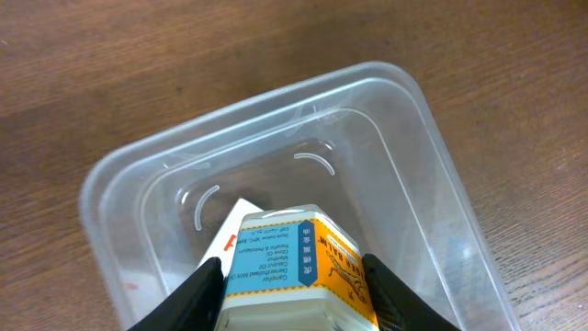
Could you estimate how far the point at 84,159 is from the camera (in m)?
0.191

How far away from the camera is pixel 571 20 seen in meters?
0.264

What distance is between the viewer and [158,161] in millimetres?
197

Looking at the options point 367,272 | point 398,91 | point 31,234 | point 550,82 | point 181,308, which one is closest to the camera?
point 181,308

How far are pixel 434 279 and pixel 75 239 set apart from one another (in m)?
0.246

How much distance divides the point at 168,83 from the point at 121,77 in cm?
3.0

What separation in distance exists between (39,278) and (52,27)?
0.528 feet

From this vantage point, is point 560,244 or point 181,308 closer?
point 181,308

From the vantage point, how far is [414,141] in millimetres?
228

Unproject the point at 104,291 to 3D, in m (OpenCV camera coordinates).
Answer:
(-0.119, 0.078, 0.185)

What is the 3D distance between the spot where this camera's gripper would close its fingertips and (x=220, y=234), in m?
0.088

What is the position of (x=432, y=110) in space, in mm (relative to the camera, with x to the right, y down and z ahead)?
(109, -44, 233)

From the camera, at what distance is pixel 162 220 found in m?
0.194

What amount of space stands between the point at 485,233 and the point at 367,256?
18.9 centimetres

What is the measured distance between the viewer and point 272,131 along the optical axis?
0.693ft

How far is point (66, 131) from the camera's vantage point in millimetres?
190

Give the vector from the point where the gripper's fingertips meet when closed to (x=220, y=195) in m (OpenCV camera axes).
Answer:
(-0.049, -0.014, 0.106)

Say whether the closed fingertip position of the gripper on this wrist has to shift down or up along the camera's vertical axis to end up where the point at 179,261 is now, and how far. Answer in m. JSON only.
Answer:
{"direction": "down", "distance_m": 0.028}

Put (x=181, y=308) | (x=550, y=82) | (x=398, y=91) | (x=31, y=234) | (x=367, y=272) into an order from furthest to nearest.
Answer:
(x=550, y=82) > (x=398, y=91) > (x=31, y=234) > (x=367, y=272) > (x=181, y=308)

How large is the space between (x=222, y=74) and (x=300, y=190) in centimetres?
9.9

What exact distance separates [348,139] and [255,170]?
7.2cm

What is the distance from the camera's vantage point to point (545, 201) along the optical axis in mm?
242

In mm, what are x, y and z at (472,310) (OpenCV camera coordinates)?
(135, 109, 223)

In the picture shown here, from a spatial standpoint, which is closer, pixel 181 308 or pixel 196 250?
pixel 181 308

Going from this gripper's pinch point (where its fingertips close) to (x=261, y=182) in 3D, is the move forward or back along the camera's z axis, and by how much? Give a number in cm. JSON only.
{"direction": "forward", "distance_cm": 11.1}

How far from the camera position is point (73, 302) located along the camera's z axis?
181mm
